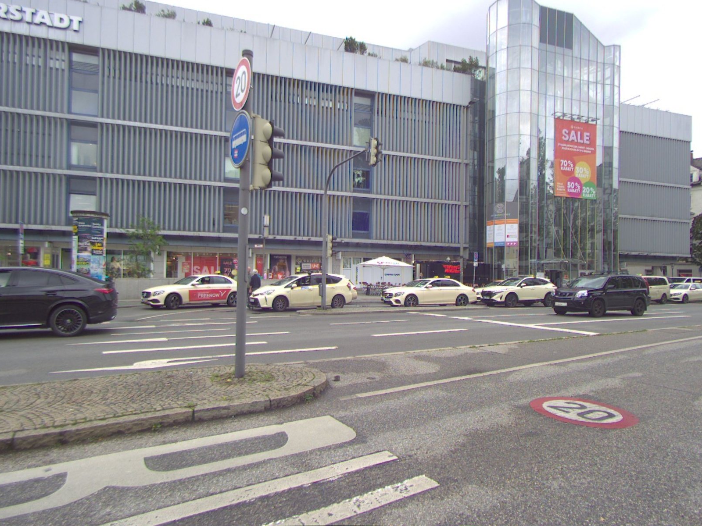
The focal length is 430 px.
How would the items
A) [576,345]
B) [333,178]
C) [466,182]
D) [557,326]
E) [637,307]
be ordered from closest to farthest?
[576,345] → [557,326] → [637,307] → [333,178] → [466,182]

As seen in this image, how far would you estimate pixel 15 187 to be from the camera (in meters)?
30.6

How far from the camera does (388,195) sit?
131 ft

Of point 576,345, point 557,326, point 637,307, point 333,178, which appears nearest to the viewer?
point 576,345

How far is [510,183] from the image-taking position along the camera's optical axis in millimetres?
38267

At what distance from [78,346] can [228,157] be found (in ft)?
17.8

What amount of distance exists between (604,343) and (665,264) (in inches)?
2813

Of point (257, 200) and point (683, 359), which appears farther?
point (257, 200)

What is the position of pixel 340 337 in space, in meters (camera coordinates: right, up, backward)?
(-0.24, -1.61, -9.70)

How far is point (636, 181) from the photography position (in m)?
50.7

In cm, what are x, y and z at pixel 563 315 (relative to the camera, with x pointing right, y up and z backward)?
(770, -183, -1593)

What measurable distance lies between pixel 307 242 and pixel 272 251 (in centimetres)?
360

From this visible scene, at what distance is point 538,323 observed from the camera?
42.8 ft

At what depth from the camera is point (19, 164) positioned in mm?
30043

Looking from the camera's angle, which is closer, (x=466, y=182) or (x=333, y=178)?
(x=333, y=178)

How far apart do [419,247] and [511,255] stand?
8.30 m

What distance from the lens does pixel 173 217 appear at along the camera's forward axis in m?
34.3

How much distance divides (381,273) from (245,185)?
2954cm

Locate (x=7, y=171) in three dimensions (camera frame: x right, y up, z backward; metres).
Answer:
(-24.39, 6.25, -29.99)

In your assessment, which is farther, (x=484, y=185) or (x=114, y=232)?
(x=484, y=185)

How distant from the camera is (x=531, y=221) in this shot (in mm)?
38747

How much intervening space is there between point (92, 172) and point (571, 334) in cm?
3352

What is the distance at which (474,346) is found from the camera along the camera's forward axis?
7.94 metres
